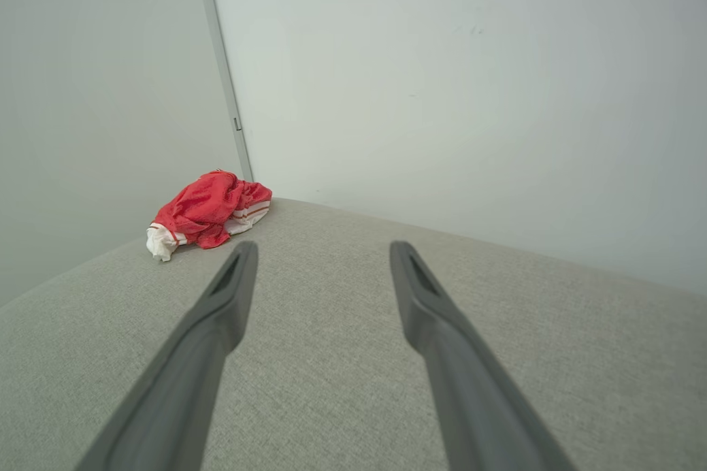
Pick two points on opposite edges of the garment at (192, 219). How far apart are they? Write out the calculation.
Real size ≈ 19.3 cm
Edges: (145, 245), (260, 183)
Apparent size = sqrt((260 - 145)^2 + (245 - 183)^2) = 131 px
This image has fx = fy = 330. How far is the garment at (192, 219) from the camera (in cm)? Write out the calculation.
Depth = focal length * real size / apparent size = 330 * 19.3 / 131 = 48.6 cm
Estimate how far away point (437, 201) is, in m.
0.646
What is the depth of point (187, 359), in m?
0.068
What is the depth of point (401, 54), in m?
0.586
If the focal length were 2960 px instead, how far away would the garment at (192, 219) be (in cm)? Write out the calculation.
Depth = focal length * real size / apparent size = 2960 * 19.3 / 131 = 436.1 cm
